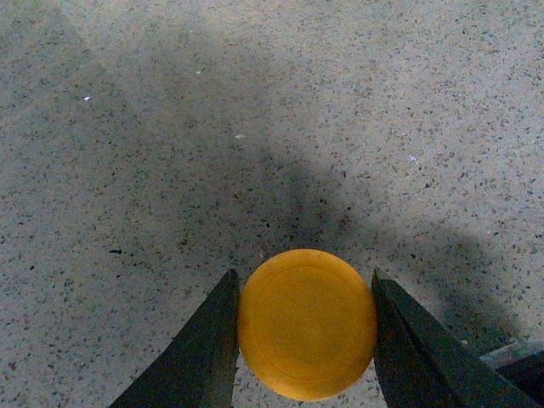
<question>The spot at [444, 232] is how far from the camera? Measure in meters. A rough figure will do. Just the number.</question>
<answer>0.17</answer>
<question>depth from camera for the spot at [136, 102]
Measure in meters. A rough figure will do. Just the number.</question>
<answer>0.21</answer>
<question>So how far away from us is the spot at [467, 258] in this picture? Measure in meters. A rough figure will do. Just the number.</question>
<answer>0.17</answer>
